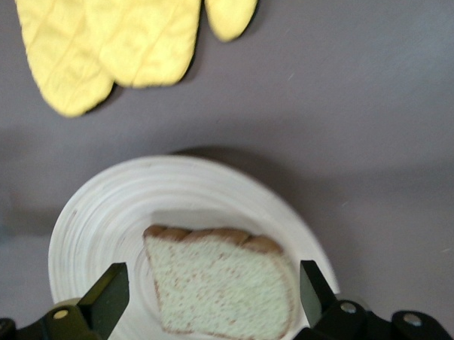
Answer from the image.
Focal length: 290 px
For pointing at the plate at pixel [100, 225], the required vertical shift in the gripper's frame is down.
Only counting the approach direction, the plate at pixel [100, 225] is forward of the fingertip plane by 13 centimeters.
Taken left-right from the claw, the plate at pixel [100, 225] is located 12 centimeters to the left.
